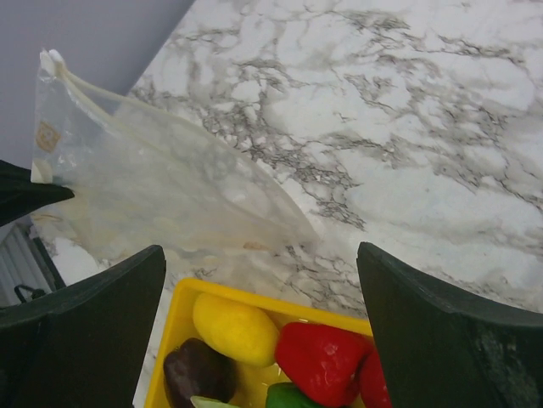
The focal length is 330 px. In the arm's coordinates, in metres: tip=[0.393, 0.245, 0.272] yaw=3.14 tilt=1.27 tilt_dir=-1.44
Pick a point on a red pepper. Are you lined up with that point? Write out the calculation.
Red pepper: at (319, 356)
Going straight down, the gripper lands at: (363, 300)
Offset right in the picture ≈ -0.034 m
Offset up in the picture ≈ -0.054 m
Picture right, in the arm's axes = (cos(yaw), sin(yaw)) = (cos(3.14), sin(3.14)) = (-1.000, 0.002)
Picture up, in the arm's axes = (-sin(yaw), cos(yaw)) = (-0.002, -1.000)
Move = offset right * picture right + offset up * picture up = -0.034 * (-1.000, 0.002) + (-0.054) * (-0.002, -1.000) = (0.034, 0.054) m
Goal = tip + move = (0.393, 0.245) + (0.034, 0.054) = (0.427, 0.299) m
Length of the move = sqrt(0.034^2 + 0.054^2) = 0.064 m
Lined up (within 0.02 m)? 0.064 >= 0.02, so no
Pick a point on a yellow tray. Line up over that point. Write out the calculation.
Yellow tray: at (253, 380)
Going straight down, the gripper lands at: (363, 300)
Offset right in the picture ≈ -0.137 m
Offset up in the picture ≈ -0.083 m
Picture right, in the arm's axes = (cos(yaw), sin(yaw)) = (cos(3.14), sin(3.14)) = (-1.000, 0.002)
Picture up, in the arm's axes = (-sin(yaw), cos(yaw)) = (-0.002, -1.000)
Move = offset right * picture right + offset up * picture up = -0.137 * (-1.000, 0.002) + (-0.083) * (-0.002, -1.000) = (0.137, 0.083) m
Goal = tip + move = (0.393, 0.245) + (0.137, 0.083) = (0.530, 0.328) m
Length of the move = sqrt(0.137^2 + 0.083^2) = 0.160 m
Already lined up (within 0.02 m)? 0.160 >= 0.02, so no
